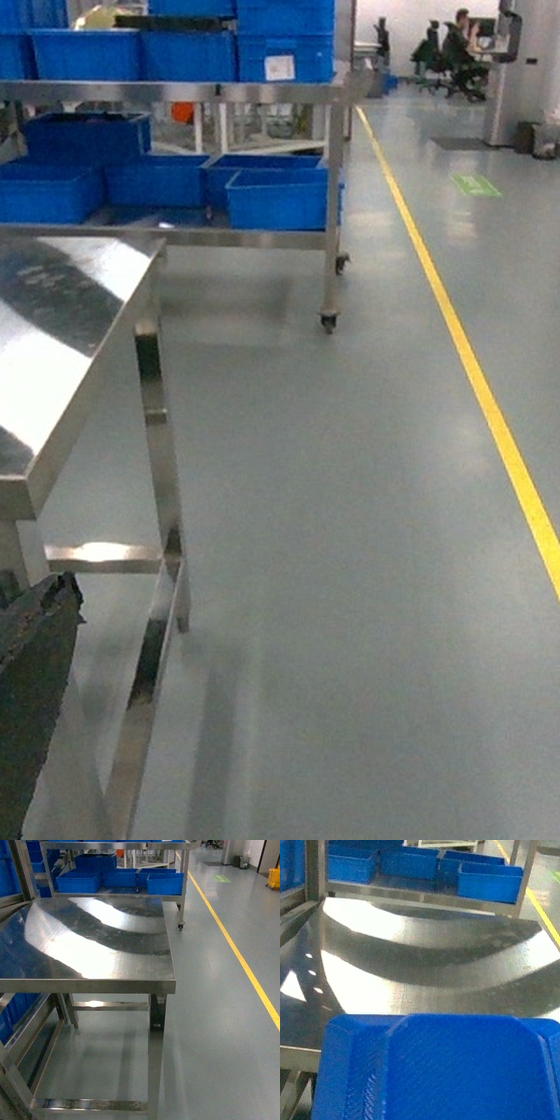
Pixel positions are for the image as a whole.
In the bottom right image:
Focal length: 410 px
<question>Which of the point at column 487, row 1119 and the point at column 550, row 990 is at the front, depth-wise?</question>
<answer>It's the point at column 487, row 1119.</answer>
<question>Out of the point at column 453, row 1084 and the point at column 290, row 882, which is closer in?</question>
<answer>The point at column 453, row 1084, I think.</answer>
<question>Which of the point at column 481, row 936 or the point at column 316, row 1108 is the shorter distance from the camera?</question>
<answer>That's the point at column 316, row 1108.</answer>
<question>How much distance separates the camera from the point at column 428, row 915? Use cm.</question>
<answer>Depth: 100.5 centimetres.</answer>
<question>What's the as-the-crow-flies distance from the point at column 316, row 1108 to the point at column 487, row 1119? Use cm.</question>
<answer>It comes to 2.8 centimetres.</answer>
